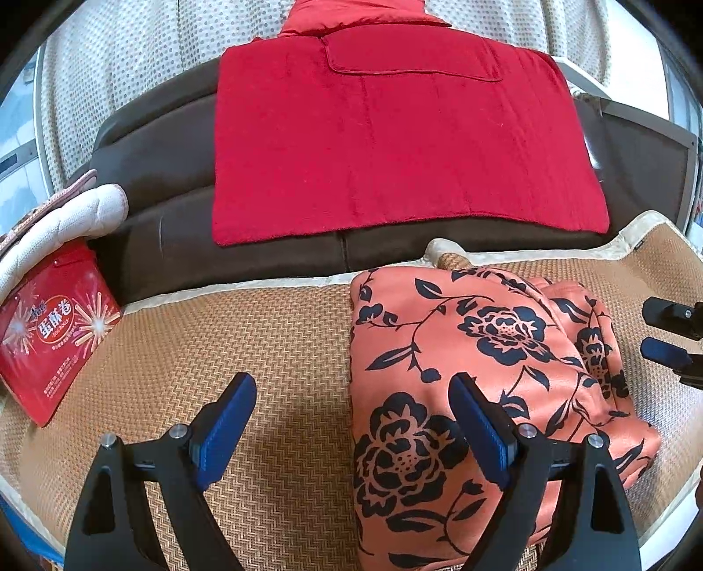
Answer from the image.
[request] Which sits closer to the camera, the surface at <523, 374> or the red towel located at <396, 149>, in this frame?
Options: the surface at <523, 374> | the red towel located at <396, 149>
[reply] the surface at <523, 374>
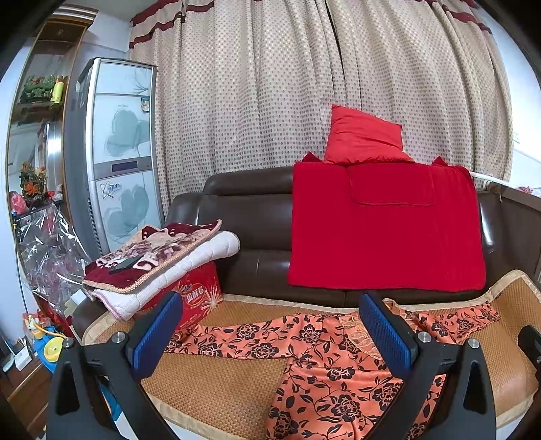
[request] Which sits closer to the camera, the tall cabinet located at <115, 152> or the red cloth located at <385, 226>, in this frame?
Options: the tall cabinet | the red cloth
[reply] the red cloth
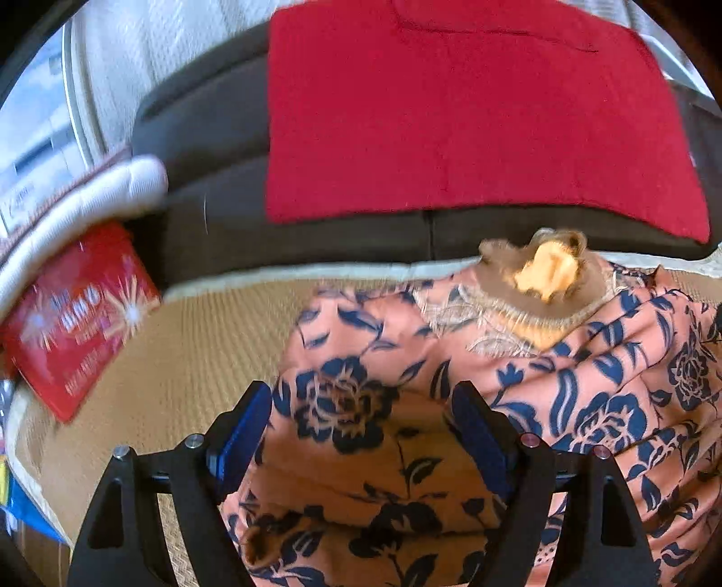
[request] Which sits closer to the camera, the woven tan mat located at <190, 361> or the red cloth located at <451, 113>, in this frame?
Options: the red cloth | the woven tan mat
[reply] the woven tan mat
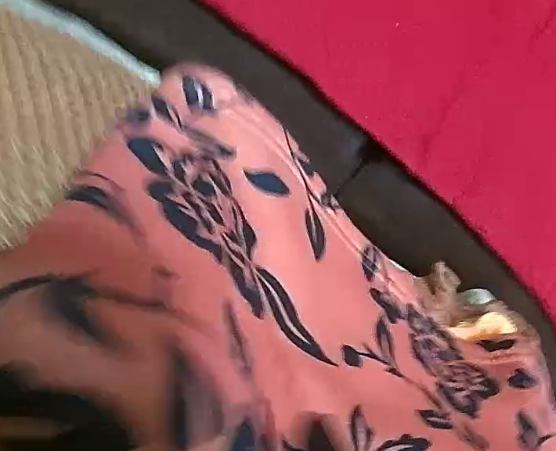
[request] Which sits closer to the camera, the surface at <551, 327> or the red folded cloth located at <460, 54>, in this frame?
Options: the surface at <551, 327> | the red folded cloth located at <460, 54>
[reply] the red folded cloth located at <460, 54>
